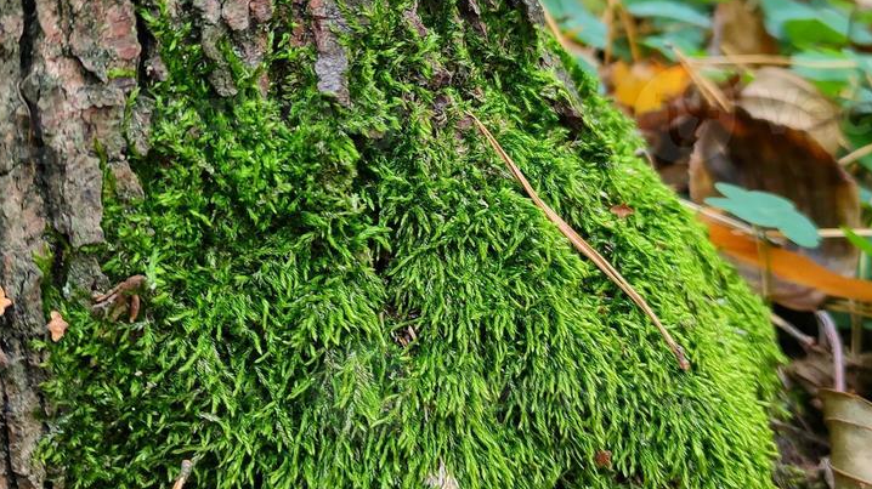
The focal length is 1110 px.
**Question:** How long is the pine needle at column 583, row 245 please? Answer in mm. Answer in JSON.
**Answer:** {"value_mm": 65}

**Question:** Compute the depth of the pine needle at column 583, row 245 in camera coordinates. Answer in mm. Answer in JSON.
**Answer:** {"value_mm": 222}

